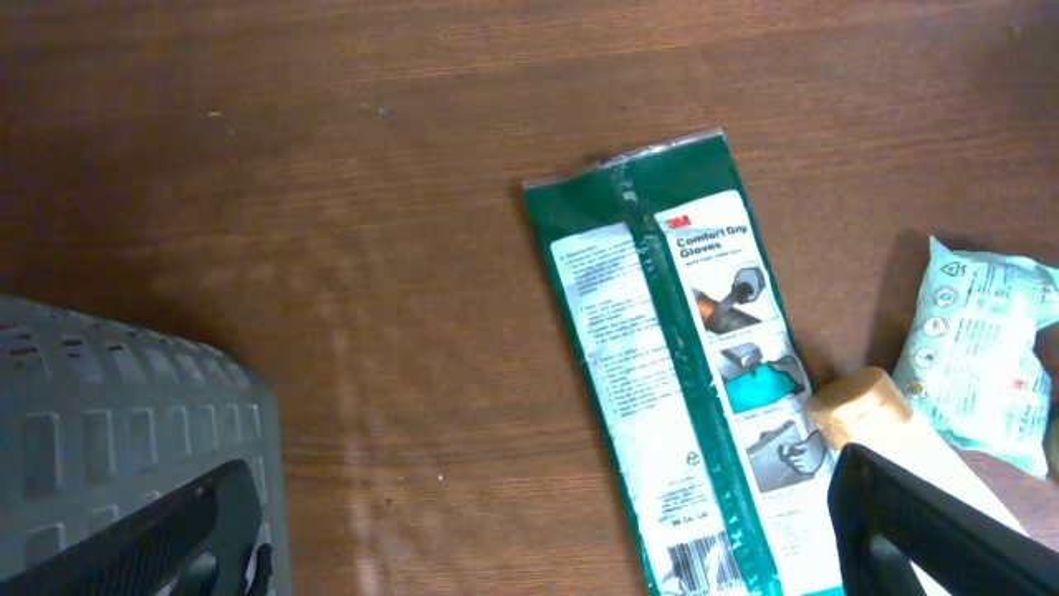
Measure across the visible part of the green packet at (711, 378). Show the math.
Physical size ≈ 12.8 cm
Endpoints: (600, 414), (797, 351)
Apparent size = √((797 - 600)² + (414 - 351)²) = 207 px
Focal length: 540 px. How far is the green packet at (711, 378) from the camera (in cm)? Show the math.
Depth = focal length · physical size / apparent size = 540 · 12.8 / 207 = 33.4 cm
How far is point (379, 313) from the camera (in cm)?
36.4
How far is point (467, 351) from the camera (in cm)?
35.6
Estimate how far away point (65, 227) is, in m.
0.39
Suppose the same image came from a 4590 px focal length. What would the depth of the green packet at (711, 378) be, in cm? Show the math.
Depth = focal length · physical size / apparent size = 4590 · 12.8 / 207 = 283.8 cm
